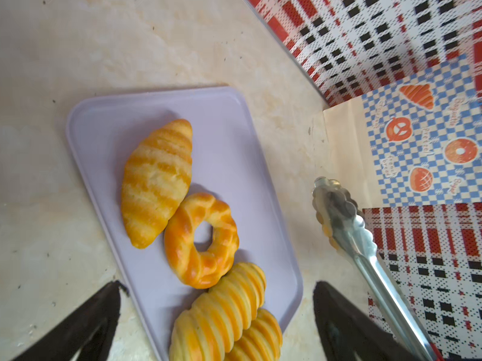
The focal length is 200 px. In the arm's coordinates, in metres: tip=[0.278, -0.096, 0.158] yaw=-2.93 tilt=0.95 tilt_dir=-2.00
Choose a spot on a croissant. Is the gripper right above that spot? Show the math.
Croissant: at (156, 183)
Going straight down, the gripper lands at: (122, 263)
Offset right in the picture ≈ 0.012 m
Offset up in the picture ≈ 0.070 m
Picture right, in the arm's axes = (cos(yaw), sin(yaw)) = (cos(-2.93), sin(-2.93)) = (-0.978, -0.210)
Picture up, in the arm's axes = (-sin(yaw), cos(yaw)) = (0.210, -0.978)
Move = offset right · picture right + offset up · picture up = 0.012 · (-0.978, -0.210) + 0.070 · (0.210, -0.978) = (0.003, -0.071) m
New position = tip + move = (0.278, -0.096) + (0.003, -0.071) = (0.281, -0.167) m
Distance to move = √(0.003² + (-0.071)²) = 0.071 m
Lined up (within 0.02 m)? 0.071 ≥ 0.02, so no
